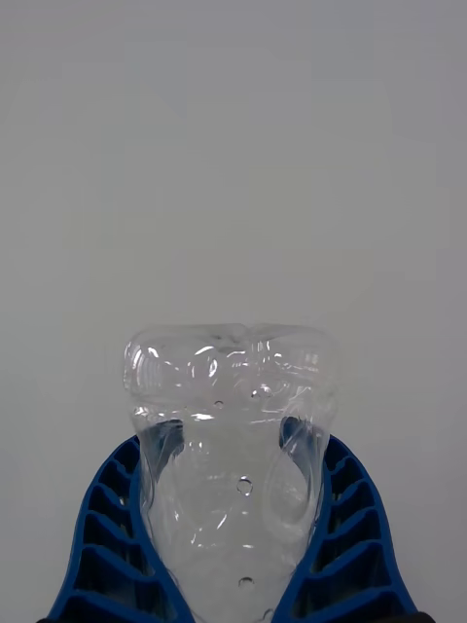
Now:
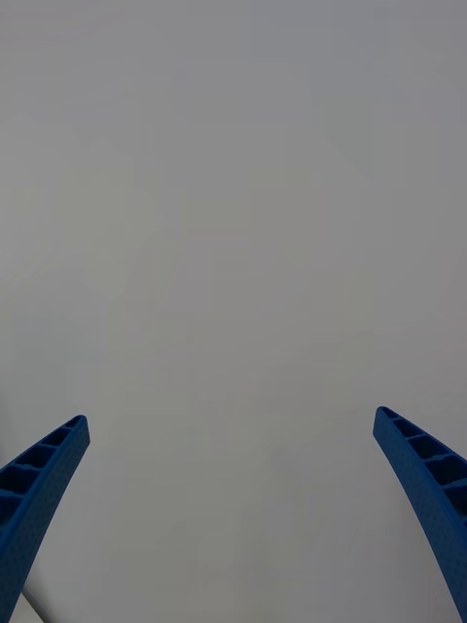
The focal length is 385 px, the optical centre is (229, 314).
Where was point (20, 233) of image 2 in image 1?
out of view
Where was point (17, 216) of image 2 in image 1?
out of view
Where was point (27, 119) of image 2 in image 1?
out of view
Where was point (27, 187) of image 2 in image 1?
out of view
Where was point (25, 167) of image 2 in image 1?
out of view
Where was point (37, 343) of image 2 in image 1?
out of view
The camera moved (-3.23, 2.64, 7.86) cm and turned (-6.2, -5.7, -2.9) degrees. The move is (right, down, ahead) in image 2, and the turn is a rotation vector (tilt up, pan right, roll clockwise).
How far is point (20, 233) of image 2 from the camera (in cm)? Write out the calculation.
In image 1: out of view, so can't triangulate
Depth by eye ≈ 37.3 cm
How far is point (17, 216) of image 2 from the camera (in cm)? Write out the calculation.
In image 1: out of view, so can't triangulate
Depth by eye ≈ 37.7 cm
